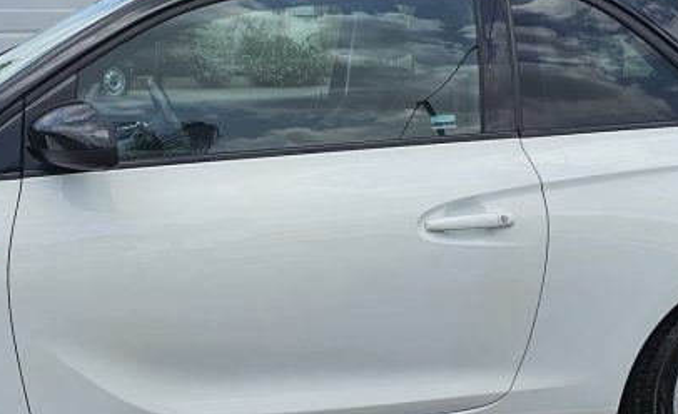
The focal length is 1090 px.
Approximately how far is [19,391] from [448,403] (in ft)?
3.99

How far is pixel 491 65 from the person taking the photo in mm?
3275

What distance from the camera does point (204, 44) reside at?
10.2 ft

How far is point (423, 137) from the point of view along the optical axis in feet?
10.4

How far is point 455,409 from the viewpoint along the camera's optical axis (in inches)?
126

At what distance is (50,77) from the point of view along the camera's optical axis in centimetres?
295

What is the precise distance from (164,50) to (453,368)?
123 cm

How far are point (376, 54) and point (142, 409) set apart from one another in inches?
48.4

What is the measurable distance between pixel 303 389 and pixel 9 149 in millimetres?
1051

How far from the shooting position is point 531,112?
3.28 metres

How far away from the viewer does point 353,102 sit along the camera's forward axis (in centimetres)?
320

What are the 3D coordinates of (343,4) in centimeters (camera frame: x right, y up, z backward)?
(1, 61, -325)

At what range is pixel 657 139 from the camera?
3349 mm

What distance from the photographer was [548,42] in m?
3.34

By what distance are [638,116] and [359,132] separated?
88cm

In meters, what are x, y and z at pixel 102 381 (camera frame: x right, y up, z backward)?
(-0.64, -0.47, -2.93)

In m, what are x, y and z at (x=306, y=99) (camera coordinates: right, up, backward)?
(-0.10, 0.32, -3.18)

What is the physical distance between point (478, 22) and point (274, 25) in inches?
24.0
